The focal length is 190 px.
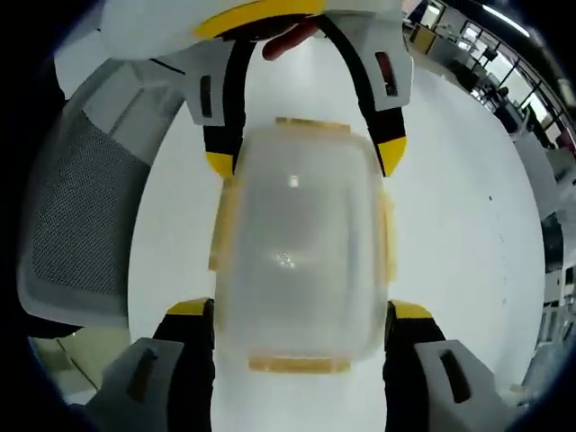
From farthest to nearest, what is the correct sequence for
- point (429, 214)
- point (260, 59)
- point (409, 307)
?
point (260, 59)
point (429, 214)
point (409, 307)

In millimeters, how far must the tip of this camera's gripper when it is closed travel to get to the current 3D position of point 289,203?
78

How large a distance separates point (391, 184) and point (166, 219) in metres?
0.277

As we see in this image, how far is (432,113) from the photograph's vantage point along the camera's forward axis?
28.3cm

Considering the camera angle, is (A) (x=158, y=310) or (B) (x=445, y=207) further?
(B) (x=445, y=207)

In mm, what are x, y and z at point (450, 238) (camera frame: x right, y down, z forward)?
(215, 26, 199)

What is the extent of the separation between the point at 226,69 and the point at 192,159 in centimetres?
17.6

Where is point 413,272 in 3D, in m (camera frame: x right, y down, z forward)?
(0.137, 0.061, 0.184)

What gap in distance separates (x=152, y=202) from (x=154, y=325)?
15.1 cm

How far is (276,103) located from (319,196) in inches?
7.16

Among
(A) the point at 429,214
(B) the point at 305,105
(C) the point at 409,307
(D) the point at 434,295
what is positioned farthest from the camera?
(B) the point at 305,105

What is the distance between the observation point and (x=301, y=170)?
6.66 inches

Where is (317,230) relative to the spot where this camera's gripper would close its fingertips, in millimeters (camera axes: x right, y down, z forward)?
(7, -46, 31)

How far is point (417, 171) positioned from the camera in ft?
0.742

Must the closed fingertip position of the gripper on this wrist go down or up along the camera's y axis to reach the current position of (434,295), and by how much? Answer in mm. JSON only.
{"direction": "down", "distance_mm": 39}

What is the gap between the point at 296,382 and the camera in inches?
5.73

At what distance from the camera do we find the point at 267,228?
155mm

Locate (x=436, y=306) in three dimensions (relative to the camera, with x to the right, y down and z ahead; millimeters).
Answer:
(178, 109, 171)

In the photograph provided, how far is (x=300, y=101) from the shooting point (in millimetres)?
251

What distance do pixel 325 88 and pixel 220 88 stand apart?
0.860 ft

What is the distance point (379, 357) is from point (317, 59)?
0.526 meters

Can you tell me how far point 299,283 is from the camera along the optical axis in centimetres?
14.6

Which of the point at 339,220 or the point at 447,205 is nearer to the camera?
the point at 339,220

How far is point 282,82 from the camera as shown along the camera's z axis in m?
0.267

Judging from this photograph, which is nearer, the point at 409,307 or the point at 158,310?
the point at 409,307

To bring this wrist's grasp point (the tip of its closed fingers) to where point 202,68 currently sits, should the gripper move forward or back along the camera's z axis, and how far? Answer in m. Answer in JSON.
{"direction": "back", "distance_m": 0.064}

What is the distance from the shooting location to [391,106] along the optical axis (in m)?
0.078
